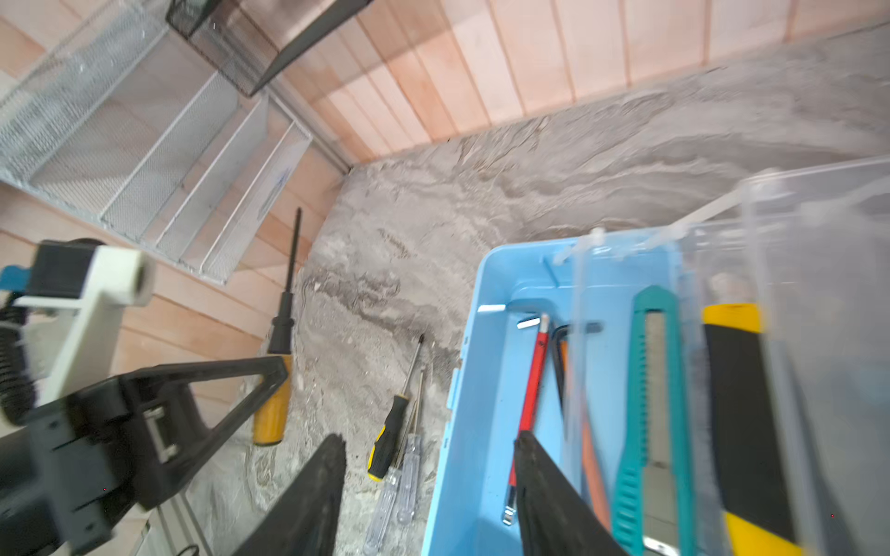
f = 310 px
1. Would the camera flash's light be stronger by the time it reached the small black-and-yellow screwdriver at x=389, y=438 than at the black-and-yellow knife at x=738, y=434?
no
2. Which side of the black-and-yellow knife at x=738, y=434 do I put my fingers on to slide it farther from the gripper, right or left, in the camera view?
left
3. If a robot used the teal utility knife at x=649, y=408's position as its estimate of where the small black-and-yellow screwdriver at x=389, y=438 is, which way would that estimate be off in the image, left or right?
right
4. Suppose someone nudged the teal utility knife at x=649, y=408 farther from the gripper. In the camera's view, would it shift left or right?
right
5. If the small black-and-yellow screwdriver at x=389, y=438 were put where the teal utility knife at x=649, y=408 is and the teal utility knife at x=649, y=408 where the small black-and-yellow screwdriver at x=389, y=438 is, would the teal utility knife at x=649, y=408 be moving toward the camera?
no
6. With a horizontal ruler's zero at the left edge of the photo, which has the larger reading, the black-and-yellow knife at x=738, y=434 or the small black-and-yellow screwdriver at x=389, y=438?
the black-and-yellow knife
